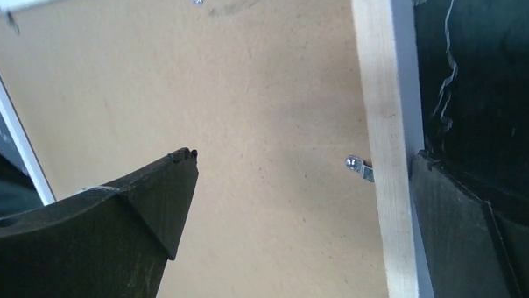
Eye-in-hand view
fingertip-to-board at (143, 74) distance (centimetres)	15.2
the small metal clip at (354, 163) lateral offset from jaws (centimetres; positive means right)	2.4
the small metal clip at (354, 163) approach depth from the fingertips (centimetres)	1.3
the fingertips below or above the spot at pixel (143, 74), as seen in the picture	below
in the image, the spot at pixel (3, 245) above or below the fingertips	below
